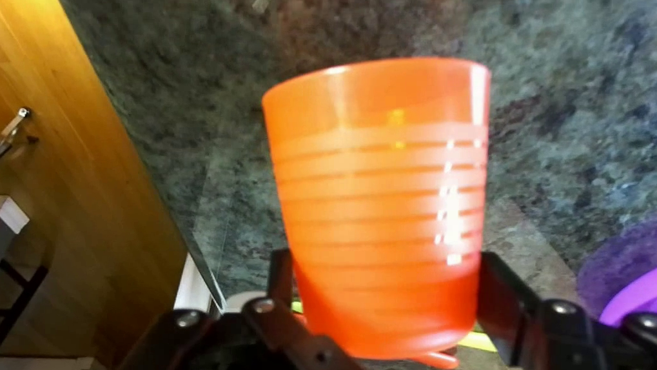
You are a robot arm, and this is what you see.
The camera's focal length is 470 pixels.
Q: i need the depth for the orange cup at column 377, row 124
Reply in plain English.
A: The camera depth at the orange cup at column 377, row 124 is 123 mm.
Q: Width of the orange cup at column 377, row 124 please. Reply in plain English.
A: The orange cup at column 377, row 124 is roughly 62 mm across.
